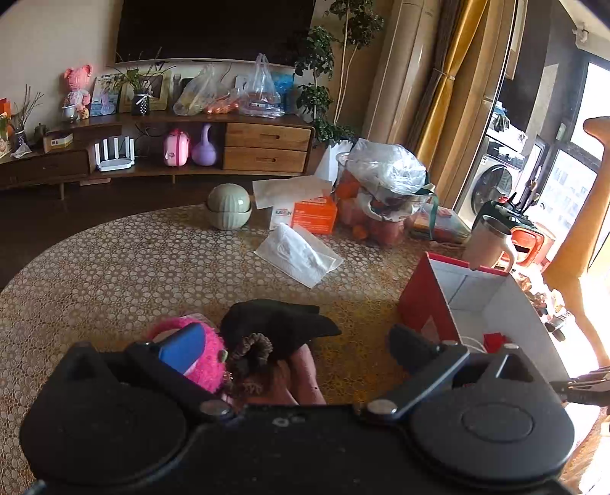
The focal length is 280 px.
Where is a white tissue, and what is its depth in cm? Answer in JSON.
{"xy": [297, 253], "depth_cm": 49.4}
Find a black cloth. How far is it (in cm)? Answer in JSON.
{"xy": [289, 325], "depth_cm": 31.5}
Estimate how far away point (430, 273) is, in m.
0.35
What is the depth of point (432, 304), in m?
0.34
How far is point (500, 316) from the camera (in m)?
0.41
